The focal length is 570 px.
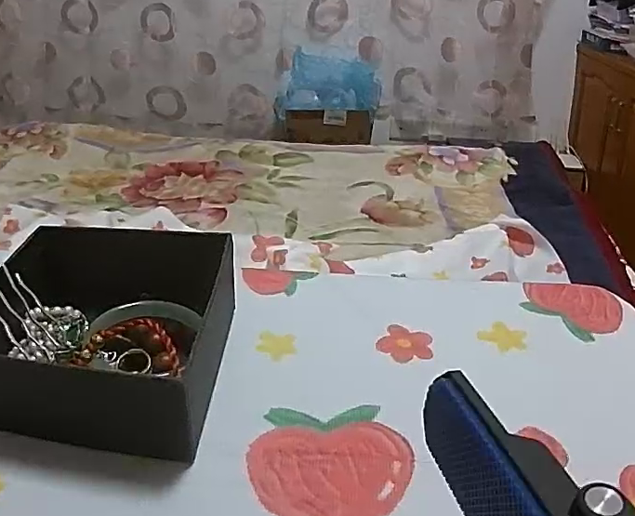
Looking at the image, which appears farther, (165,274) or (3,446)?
(165,274)

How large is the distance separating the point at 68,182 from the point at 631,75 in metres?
1.750

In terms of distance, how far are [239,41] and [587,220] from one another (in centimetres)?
143.7

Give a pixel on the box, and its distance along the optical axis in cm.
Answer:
[95, 337], 27.8 cm

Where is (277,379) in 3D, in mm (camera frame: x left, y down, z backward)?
(21, 67, -313)

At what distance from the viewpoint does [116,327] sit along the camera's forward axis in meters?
0.284

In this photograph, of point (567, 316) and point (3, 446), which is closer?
point (3, 446)

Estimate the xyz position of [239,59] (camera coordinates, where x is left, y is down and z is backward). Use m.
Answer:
(0.277, -0.742, -2.049)

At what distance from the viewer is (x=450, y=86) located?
2.060 metres

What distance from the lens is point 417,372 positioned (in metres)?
0.322

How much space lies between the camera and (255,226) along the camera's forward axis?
1086mm

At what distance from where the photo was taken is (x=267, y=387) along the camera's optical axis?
0.307 metres

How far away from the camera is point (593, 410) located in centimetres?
29.2

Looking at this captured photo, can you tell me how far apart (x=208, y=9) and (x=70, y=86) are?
65.4cm

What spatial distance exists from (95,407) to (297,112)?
1802 mm

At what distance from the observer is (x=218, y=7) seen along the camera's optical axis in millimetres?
1946

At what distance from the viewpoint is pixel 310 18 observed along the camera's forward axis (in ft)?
6.531

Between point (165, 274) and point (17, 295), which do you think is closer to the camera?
point (17, 295)
